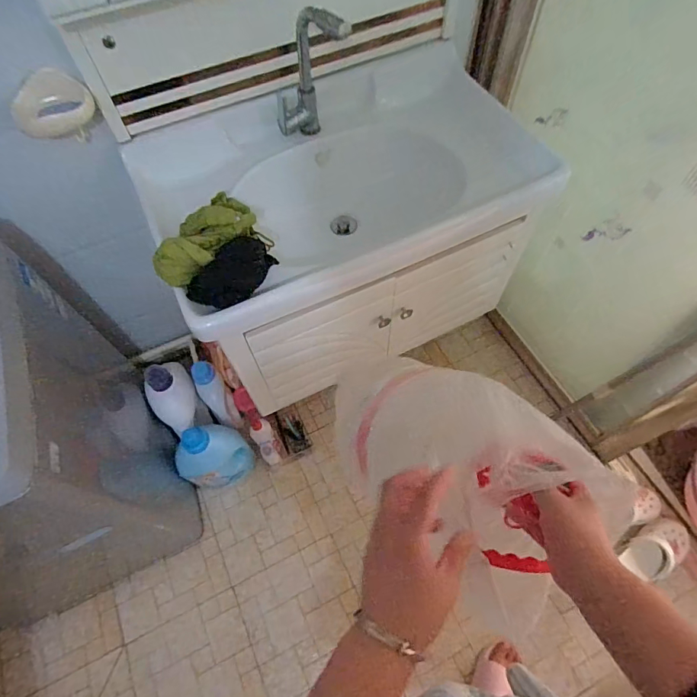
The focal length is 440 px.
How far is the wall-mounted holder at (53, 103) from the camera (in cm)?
75.9
